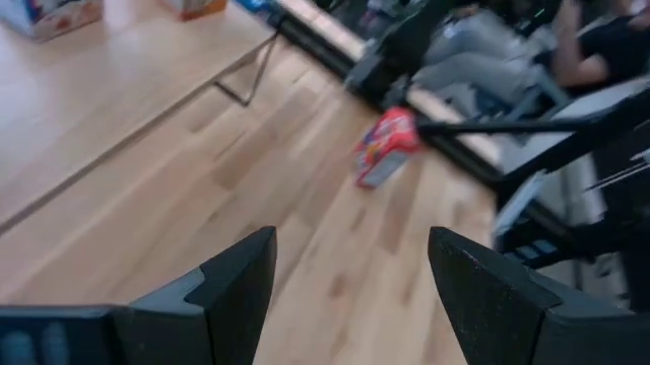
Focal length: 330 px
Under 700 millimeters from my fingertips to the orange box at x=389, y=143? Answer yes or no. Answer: Yes.
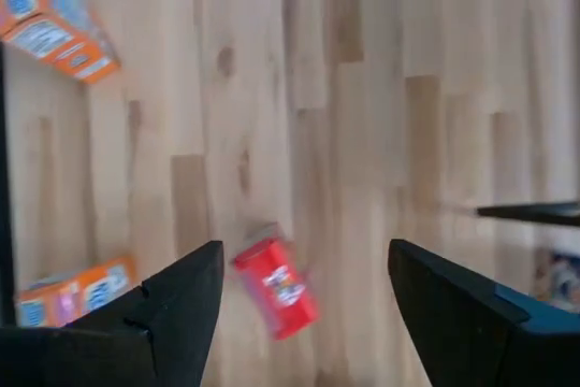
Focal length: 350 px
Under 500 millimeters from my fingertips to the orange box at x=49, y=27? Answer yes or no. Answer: Yes.
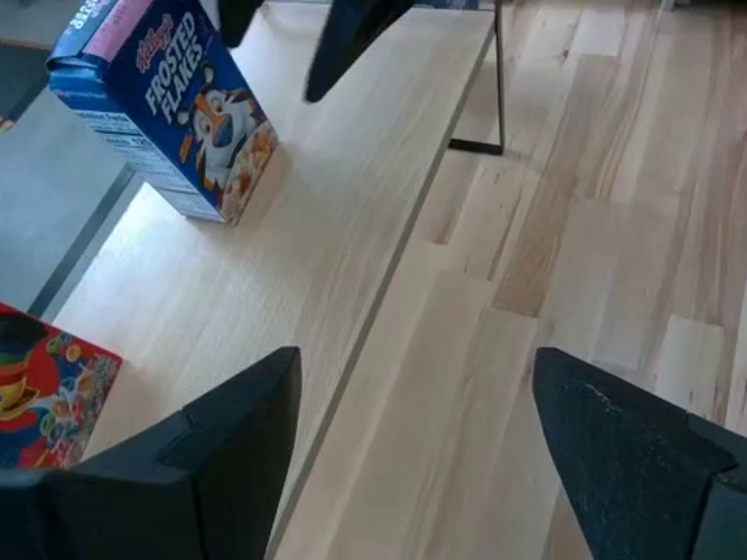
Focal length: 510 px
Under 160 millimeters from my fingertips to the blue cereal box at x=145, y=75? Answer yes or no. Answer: No.
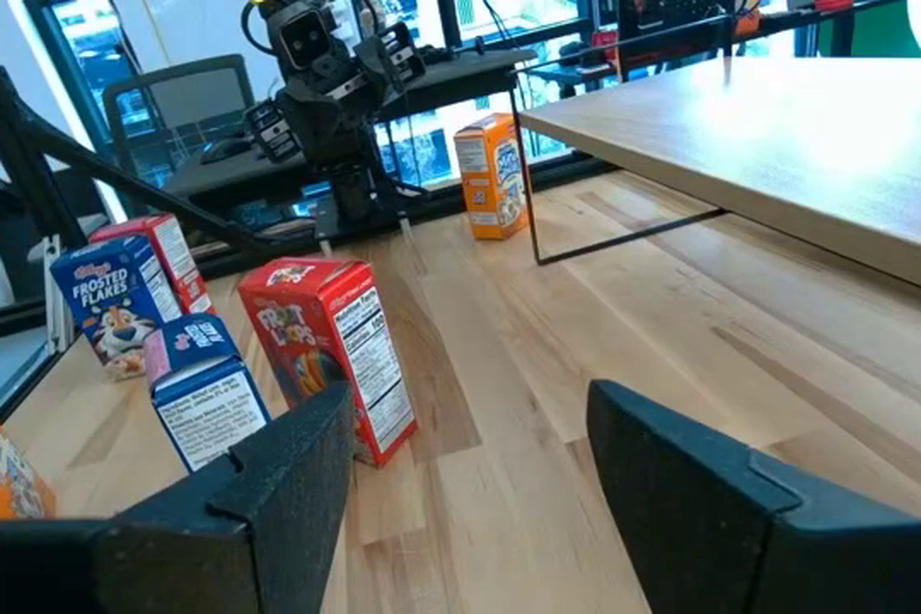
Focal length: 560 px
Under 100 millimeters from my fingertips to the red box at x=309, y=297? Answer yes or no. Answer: No.
